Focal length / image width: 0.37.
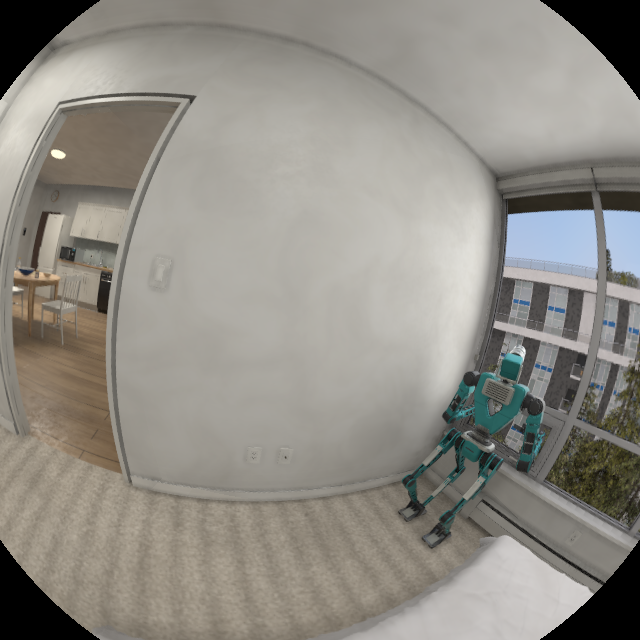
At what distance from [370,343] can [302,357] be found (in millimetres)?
355

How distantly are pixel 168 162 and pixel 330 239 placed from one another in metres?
0.797

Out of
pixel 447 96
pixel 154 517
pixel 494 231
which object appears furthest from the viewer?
pixel 494 231

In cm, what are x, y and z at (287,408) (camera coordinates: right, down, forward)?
(-15.4, 42.0, 104.8)

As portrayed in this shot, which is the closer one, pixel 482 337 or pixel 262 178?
pixel 262 178

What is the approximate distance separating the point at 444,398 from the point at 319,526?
1.223m

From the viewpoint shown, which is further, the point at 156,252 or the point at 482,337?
the point at 482,337

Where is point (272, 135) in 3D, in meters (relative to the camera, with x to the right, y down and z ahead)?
(-0.210, -0.814, 0.793)

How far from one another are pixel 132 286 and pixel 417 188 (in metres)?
1.487

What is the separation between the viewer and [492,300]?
5.051 feet

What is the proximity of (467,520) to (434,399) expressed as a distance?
104.2cm

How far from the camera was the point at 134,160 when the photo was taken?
2.205 meters

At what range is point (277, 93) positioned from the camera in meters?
0.741

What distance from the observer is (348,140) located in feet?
3.003

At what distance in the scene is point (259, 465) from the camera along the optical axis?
3.446ft

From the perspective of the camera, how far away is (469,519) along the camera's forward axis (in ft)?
3.336

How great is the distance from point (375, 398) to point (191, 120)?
1680 mm

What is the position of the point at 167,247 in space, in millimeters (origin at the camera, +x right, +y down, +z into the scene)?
(-593, -282, 745)

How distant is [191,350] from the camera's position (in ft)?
2.786

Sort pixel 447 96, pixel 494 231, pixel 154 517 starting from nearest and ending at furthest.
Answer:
pixel 154 517, pixel 447 96, pixel 494 231

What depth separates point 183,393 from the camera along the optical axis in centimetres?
86.0

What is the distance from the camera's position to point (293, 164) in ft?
2.810

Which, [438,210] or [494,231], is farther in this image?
[494,231]
